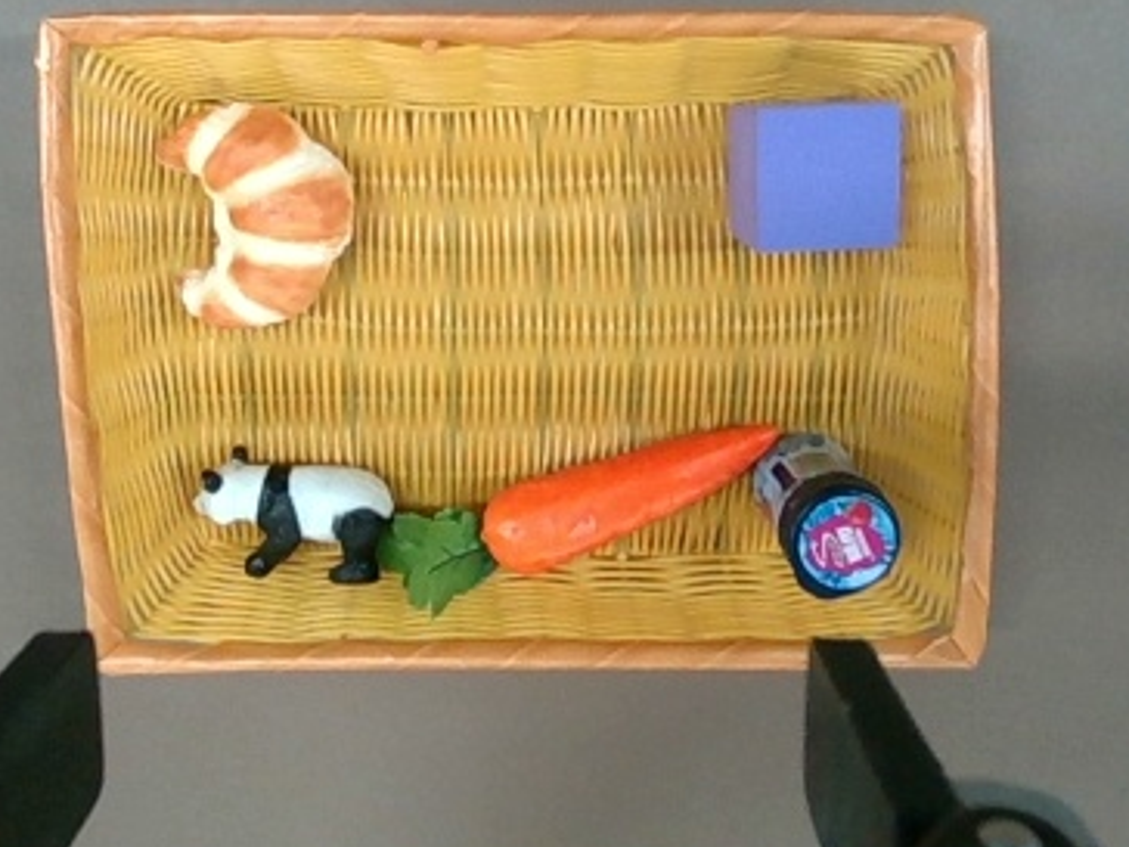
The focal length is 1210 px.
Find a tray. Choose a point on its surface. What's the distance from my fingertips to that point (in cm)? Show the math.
Where the fingertips would meet: at (452, 710), depth ≈ 16.4 cm
Tray: at (550, 302), depth ≈ 56.7 cm
Forward = object depth - fingertip depth = 56.7 - 16.4 = 40.3 cm
Right of the fingertips ≈ 2.1 cm
Down from the fingertips ≈ -4.0 cm
Total distance = √(forward² + right² + down²) = √(40.3² + 2.1² + (-4.0)²) = 40.6 cm
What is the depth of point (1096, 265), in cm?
57.5
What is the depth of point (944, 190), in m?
0.52
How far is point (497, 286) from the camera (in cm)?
56.6
